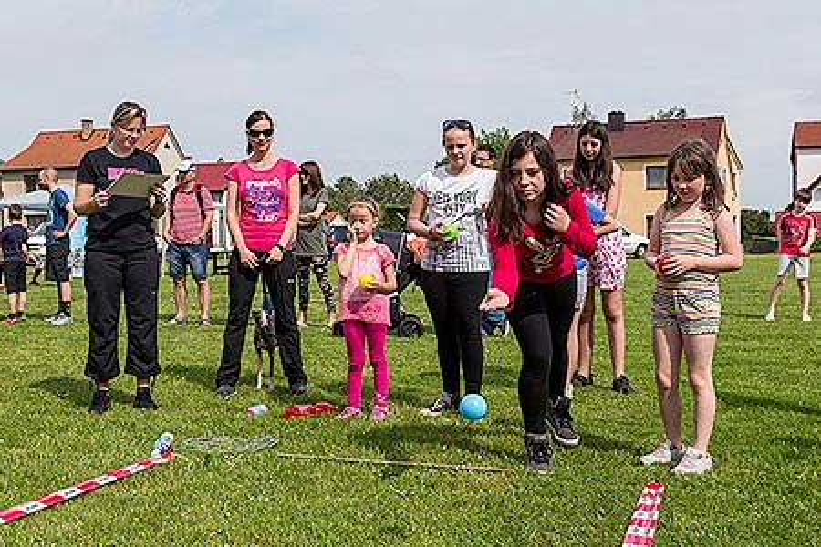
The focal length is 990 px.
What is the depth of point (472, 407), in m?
4.95
